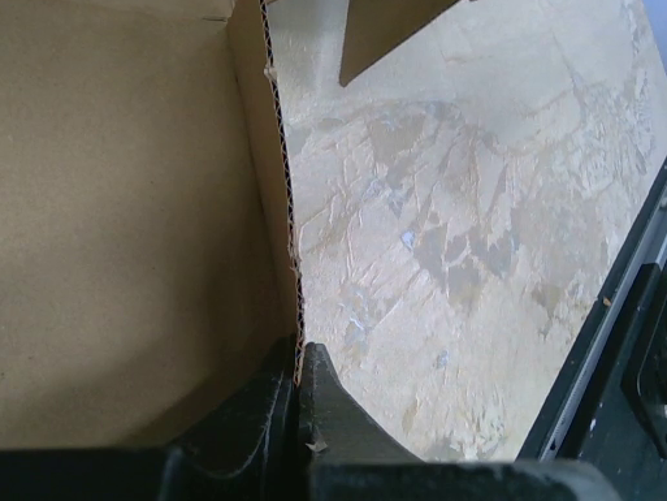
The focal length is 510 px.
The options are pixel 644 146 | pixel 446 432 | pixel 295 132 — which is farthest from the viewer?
pixel 644 146

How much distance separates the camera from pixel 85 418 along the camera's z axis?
12.2 cm

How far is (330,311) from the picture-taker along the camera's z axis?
181mm

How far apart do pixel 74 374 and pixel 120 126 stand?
67 millimetres

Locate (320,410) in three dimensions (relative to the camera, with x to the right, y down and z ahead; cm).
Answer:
(-0.2, 2.9, 9.1)

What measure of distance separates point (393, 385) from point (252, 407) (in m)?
0.112

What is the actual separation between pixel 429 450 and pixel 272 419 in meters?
0.136

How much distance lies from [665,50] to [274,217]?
1.856ft

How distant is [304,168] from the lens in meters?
0.183

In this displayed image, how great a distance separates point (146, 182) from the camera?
142mm

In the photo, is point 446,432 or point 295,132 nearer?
point 295,132

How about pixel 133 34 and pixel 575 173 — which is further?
pixel 575 173

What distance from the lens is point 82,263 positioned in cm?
12.8

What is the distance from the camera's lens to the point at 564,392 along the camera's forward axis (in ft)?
0.932

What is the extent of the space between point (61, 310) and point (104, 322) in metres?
0.011

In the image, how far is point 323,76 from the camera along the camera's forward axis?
0.196m

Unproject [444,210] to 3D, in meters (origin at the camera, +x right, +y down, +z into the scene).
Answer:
(0.050, -0.018, 0.233)

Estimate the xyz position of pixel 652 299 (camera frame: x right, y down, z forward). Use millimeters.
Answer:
(239, 37, 377)

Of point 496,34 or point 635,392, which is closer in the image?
point 496,34

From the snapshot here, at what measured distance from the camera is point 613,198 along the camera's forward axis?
36.7 cm

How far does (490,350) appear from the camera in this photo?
24.0 centimetres

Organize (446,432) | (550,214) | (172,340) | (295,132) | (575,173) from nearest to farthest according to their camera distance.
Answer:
(172,340) < (295,132) < (446,432) < (550,214) < (575,173)

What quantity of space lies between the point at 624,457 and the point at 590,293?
0.101 meters
